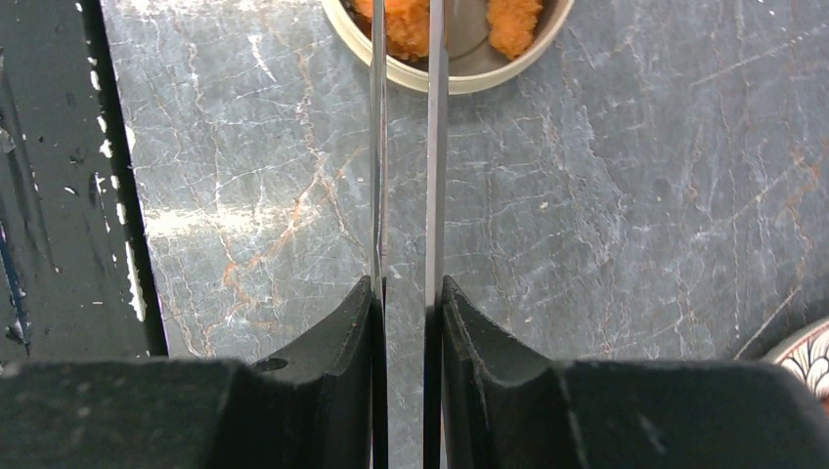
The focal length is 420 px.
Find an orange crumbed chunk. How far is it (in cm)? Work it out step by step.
Position in the image: (504, 26)
Endpoints: (491, 30), (534, 30)
Span in the image = 534 − 491 = 43 px
True span ≈ 2.1 cm
Distance from the camera = focal length × true span ÷ span in the image = 420 × 2.1 ÷ 43 = 20.5 cm
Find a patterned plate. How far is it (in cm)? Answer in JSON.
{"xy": [804, 352], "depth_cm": 28.7}
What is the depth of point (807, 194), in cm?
27.0
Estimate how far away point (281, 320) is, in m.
0.247
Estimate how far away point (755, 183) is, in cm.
26.4
